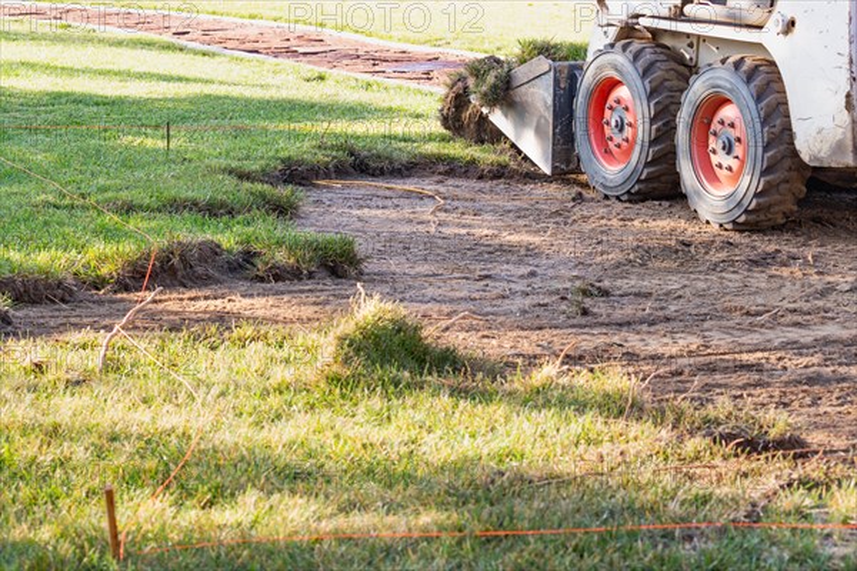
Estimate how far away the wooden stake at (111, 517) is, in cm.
765.6
